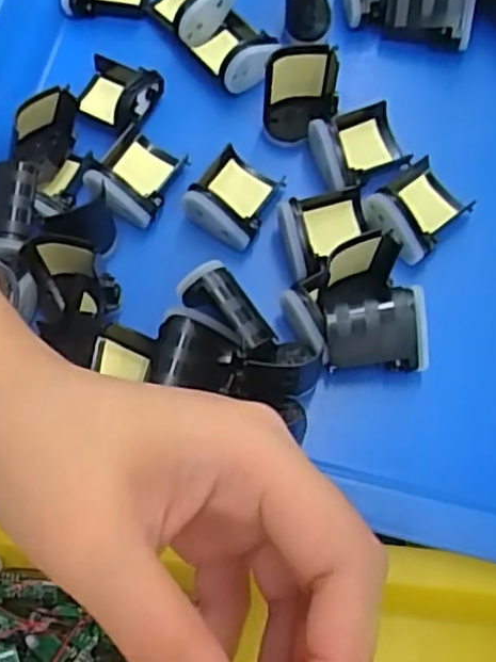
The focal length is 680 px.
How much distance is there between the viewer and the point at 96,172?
12.13 inches

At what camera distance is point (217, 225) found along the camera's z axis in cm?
31.3

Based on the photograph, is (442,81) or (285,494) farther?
(442,81)

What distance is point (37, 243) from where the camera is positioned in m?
0.280

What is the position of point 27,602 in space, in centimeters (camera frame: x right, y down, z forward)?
(-8.7, 10.7, 25.4)

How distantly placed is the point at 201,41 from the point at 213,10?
0.016 meters

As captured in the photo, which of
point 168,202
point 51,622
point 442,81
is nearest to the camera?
point 51,622

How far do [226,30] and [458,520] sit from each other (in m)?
0.266

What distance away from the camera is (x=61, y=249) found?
0.282 m

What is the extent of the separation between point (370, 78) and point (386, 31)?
2.2 centimetres

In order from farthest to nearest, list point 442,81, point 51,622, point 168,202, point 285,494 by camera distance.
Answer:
point 442,81
point 168,202
point 51,622
point 285,494

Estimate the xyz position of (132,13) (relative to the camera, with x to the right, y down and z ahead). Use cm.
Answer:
(-6.0, -16.2, 36.8)

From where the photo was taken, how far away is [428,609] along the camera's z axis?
0.252 metres

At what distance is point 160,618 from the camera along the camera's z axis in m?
0.138

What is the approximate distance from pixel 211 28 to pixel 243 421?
268 millimetres

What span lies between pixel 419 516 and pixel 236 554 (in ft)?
0.283

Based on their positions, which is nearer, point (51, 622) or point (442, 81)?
point (51, 622)

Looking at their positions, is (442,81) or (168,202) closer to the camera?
(168,202)

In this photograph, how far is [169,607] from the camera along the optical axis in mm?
140

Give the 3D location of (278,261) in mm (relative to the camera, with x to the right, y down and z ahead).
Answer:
(14, -32, 336)

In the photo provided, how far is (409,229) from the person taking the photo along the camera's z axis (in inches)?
12.18

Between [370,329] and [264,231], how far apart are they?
6.8 cm

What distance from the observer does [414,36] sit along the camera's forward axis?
35.8 centimetres
